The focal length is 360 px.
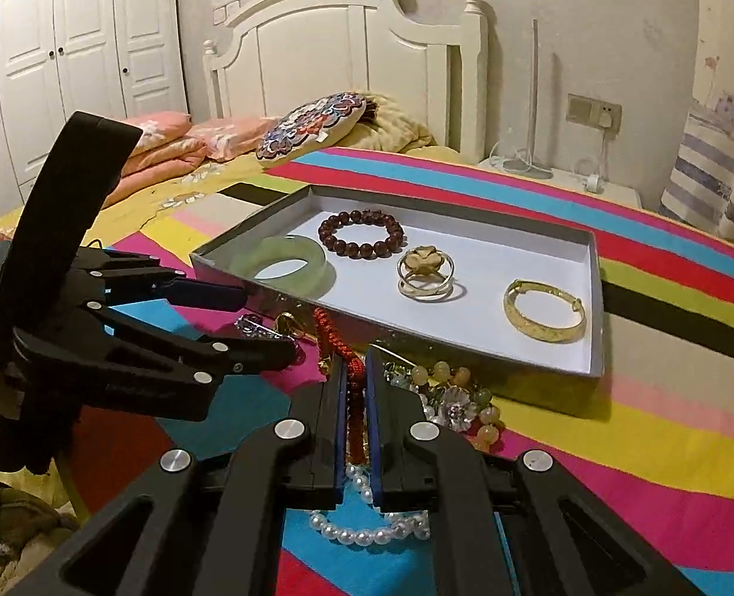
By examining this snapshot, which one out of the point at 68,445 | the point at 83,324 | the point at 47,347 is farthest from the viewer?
the point at 68,445

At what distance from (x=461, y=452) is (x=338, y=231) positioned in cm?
29.8

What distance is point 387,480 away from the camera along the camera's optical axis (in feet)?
0.213

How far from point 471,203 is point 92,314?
0.382 metres

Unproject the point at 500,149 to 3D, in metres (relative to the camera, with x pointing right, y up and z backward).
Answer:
(0.450, 0.487, -1.079)

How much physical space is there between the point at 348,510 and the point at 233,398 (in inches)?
3.69

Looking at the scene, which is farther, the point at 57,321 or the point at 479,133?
the point at 479,133

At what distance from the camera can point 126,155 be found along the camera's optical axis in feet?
0.313

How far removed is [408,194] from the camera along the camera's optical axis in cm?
42.7

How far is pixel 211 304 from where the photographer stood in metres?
0.221

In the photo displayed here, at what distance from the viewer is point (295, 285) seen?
0.831 ft

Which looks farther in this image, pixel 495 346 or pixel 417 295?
pixel 417 295

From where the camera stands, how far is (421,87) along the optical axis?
1.079 meters

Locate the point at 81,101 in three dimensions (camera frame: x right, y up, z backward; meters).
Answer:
(-1.668, 1.119, -1.388)

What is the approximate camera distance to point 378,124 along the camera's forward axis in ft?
3.479

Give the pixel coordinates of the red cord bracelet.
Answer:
(335, 342)

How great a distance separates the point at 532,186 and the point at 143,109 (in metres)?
2.344

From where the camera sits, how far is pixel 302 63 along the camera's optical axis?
1.293m
